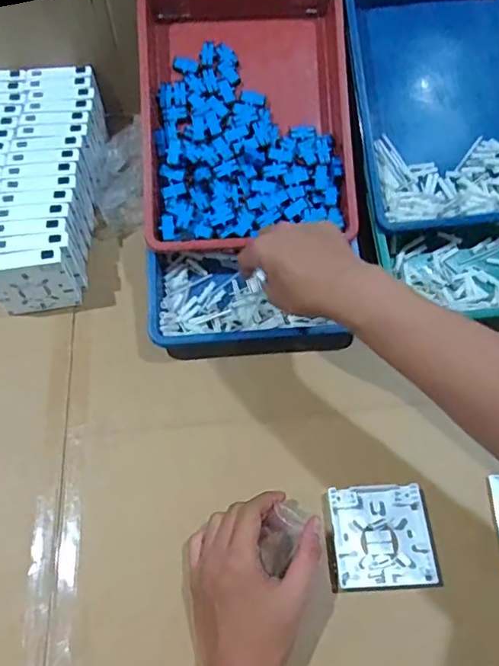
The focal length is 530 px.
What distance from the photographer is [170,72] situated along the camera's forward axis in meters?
0.634

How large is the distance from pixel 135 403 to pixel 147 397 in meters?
0.014

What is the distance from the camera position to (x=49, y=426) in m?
0.563

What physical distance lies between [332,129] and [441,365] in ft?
1.148

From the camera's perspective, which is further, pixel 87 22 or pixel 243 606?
pixel 87 22

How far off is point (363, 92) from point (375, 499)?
451mm

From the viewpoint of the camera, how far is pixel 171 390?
1.906 feet

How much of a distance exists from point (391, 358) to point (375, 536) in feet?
0.611

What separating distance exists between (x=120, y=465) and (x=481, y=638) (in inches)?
14.36

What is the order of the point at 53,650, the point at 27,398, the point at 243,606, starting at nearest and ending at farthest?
the point at 243,606 < the point at 53,650 < the point at 27,398

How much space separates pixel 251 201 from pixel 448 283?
247 millimetres

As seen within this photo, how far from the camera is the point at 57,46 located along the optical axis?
0.688 meters

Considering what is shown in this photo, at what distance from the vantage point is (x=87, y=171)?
0.665 metres

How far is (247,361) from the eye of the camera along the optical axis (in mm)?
588

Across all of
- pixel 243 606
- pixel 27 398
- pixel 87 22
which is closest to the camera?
pixel 243 606

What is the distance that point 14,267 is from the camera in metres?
0.557

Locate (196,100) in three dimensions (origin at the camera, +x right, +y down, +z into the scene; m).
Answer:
(-0.063, -0.276, 0.629)

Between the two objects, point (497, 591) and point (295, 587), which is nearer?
point (295, 587)

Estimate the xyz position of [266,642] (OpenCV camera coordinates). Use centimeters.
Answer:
(1.3, 23.5, 41.0)

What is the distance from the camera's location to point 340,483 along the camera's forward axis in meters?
0.540

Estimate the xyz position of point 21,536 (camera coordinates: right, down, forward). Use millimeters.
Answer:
(-216, 193, 510)

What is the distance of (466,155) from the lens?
24.96 inches
